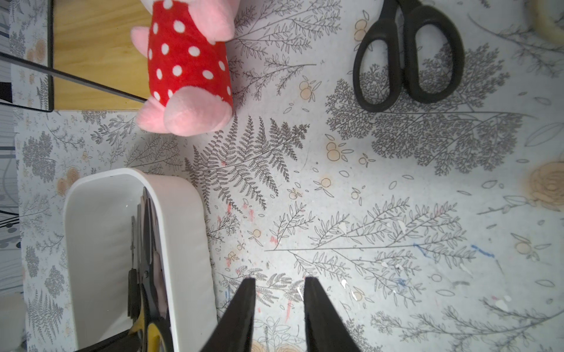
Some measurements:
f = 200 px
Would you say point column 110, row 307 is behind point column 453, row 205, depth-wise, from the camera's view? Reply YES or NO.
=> YES
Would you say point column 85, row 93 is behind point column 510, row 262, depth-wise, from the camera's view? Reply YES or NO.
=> YES
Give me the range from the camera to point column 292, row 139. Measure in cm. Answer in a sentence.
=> The distance from the camera to point column 292, row 139 is 19.1cm.
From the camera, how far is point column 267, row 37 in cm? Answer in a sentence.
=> From where the picture was taken, point column 267, row 37 is about 19.7cm away.
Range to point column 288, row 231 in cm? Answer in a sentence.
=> The distance between the lens and point column 288, row 231 is 19.7cm.
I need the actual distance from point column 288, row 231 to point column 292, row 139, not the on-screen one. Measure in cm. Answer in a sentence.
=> Going straight from point column 288, row 231 to point column 292, row 139 covers 8.4cm.
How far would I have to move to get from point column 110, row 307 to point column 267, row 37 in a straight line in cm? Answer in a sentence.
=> Taking depth into account, point column 110, row 307 and point column 267, row 37 are 36.1cm apart.
